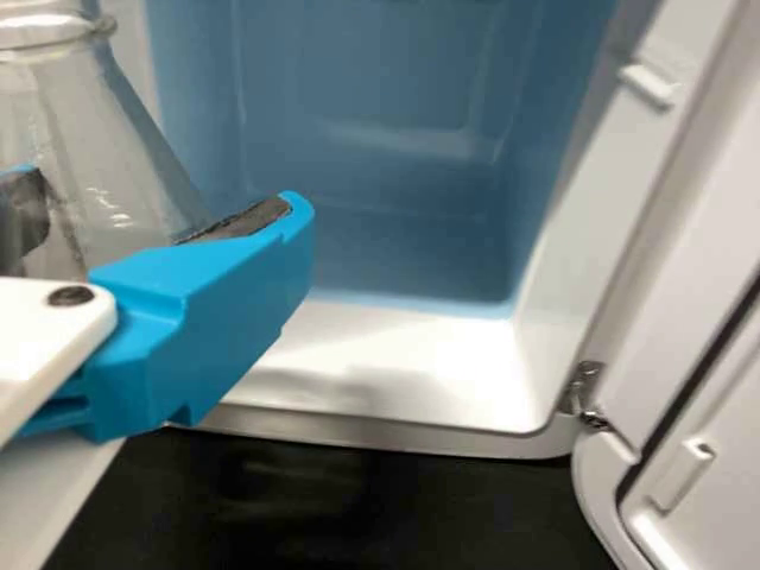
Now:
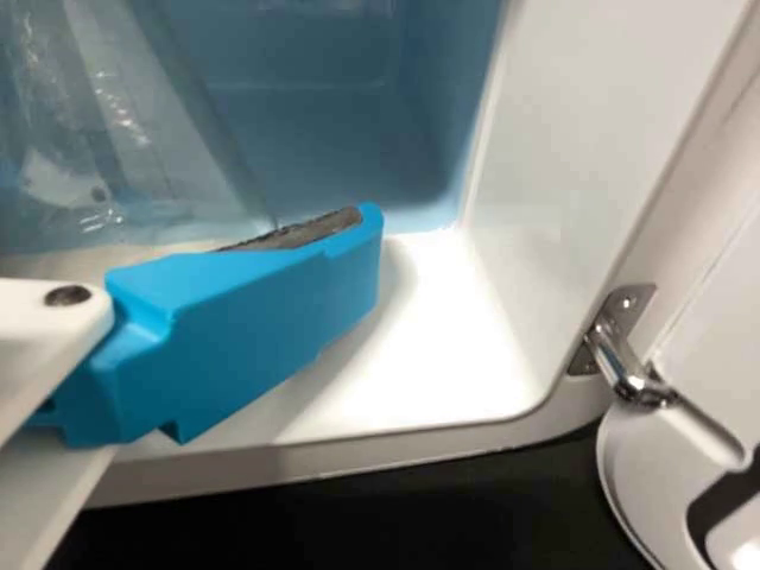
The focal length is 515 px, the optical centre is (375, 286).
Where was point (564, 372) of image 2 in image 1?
[557, 409]
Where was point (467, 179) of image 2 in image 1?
[521, 292]
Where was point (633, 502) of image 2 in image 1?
[589, 493]
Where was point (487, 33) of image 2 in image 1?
[541, 213]
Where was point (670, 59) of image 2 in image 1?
[605, 256]
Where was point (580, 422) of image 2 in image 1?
[567, 446]
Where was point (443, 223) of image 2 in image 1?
[503, 316]
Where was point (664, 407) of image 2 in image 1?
[603, 431]
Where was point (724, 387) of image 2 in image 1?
[629, 417]
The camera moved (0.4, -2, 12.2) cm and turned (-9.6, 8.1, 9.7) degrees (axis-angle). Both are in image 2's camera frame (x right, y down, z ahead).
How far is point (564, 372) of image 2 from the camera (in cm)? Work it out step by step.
Match in image 1: (557, 409)
Lens distortion: small
With the camera's turn undone = (557, 409) rotated by (9.6, -8.1, -9.7) degrees = (486, 293)
Shift in y = 293 - 372 = -79 px
Pixels from centre = 293 - 286 = 7 px
Depth = (focal length · move down - pixels from centre · move ahead) / shift = (515 · (-2) - 7 · 12.2) / (-79) = (-1030 - 85.4) / (-79) = -1115.4 / (-79) = 14.1 cm
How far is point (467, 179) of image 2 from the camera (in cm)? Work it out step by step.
Match in image 1: (521, 292)
Lens distortion: small
With the camera's turn undone = (521, 292) rotated by (9.6, -8.1, -9.7) degrees = (438, 188)
Shift in x = 438 - 467 = -29 px
Pixels from centre = 438 - 375 = 63 px
Depth = (focal length · move right - pixels from centre · move ahead) / shift = (515 · 0.4 - 63 · 12.2) / (-29) = (206 - 768.6) / (-29) = -562.6 / (-29) = 19.4 cm
